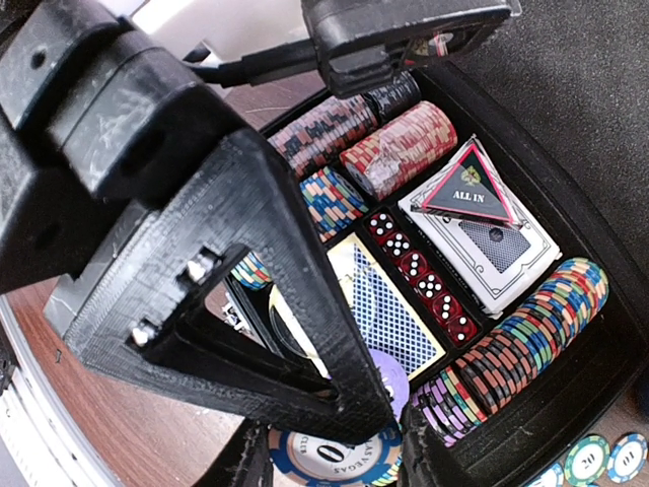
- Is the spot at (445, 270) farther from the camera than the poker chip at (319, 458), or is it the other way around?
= spot at (445, 270)
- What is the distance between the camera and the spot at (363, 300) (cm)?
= 19.3
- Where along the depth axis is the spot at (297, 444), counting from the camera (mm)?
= 86
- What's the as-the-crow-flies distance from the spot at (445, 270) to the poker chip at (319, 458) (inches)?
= 5.6
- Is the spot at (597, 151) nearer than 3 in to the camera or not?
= no
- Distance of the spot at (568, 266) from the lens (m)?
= 0.175
